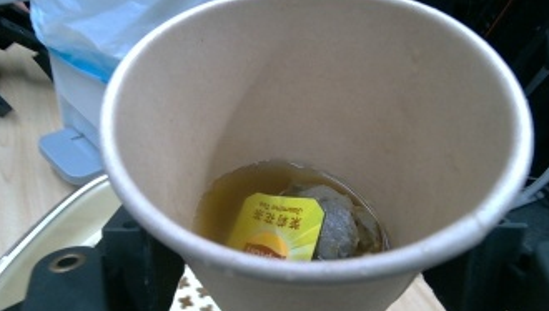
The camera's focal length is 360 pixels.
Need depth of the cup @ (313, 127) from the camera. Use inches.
4.7 in
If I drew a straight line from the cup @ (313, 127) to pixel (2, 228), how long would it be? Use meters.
0.300 m
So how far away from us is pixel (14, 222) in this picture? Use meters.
0.296 m
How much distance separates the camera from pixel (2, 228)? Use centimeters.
29.0 cm
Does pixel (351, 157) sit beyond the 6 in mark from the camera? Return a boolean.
False
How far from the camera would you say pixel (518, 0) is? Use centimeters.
159.9 cm
